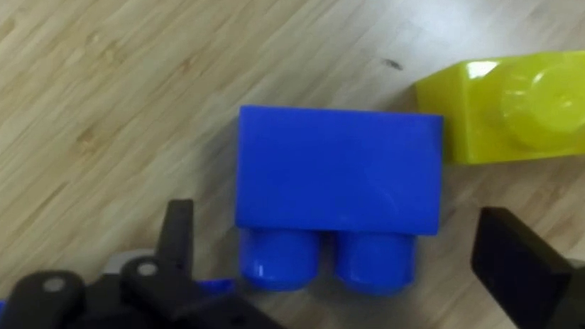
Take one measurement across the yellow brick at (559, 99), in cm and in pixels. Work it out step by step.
Actual span ≈ 2.8 cm
Endpoints: (555, 52), (564, 155)
Apparent span = √((564 − 555)² + (155 − 52)²) = 103 px
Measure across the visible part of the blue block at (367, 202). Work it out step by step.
Actual span ≈ 6.3 cm
Endpoints: (235, 196), (440, 206)
Apparent span = √((440 − 235)² + (206 − 196)²) = 205 px
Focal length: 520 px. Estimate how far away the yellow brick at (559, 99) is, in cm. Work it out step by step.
Depth = focal length × actual span ÷ apparent span = 520 × 2.8 ÷ 103 = 14.1 cm
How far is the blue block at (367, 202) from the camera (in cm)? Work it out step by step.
Depth = focal length × actual span ÷ apparent span = 520 × 6.3 ÷ 205 = 16.0 cm
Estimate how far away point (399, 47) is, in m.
0.194
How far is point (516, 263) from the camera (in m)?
0.137
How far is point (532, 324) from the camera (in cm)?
13.1
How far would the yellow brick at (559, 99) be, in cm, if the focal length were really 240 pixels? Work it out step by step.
Depth = focal length × actual span ÷ apparent span = 240 × 2.8 ÷ 103 = 6.5 cm
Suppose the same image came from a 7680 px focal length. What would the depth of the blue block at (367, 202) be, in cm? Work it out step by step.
Depth = focal length × actual span ÷ apparent span = 7680 × 6.3 ÷ 205 = 236.0 cm
